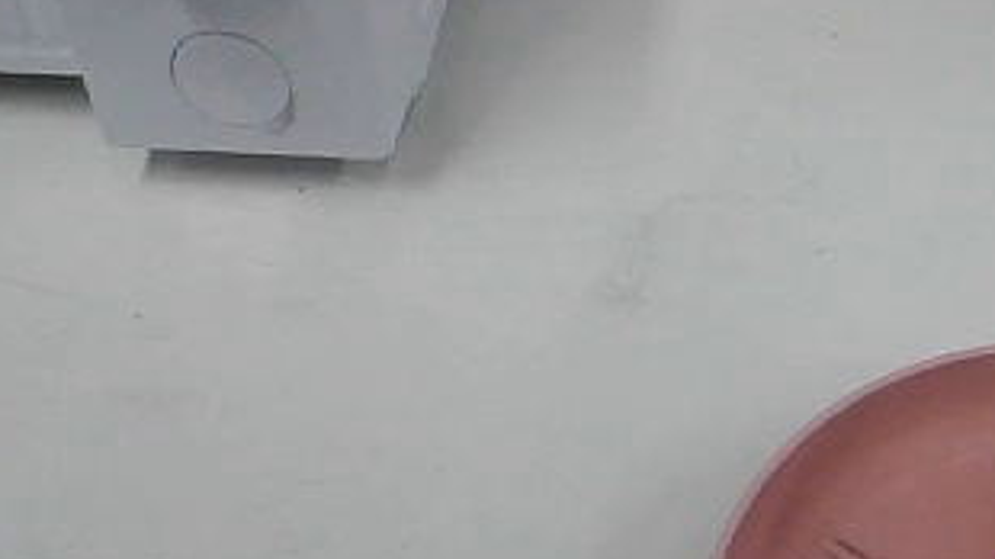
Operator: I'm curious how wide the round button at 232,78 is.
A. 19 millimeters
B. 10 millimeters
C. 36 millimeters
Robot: C. 36 millimeters
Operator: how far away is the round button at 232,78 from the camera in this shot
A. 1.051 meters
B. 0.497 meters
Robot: B. 0.497 meters
